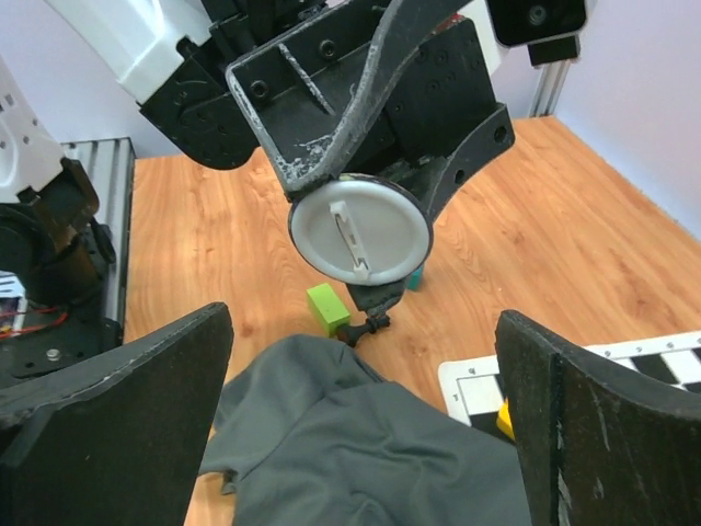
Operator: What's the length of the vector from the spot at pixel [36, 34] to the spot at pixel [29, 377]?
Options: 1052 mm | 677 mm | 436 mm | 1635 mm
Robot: 436 mm
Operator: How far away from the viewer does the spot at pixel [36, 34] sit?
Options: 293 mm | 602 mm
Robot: 602 mm
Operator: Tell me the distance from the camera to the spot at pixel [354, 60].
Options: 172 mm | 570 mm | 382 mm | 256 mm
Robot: 172 mm
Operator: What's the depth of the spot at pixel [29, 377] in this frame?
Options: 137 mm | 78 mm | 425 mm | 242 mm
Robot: 425 mm
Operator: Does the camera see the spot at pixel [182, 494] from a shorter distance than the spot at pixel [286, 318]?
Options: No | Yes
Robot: Yes
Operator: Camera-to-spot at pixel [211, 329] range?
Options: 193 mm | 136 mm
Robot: 136 mm
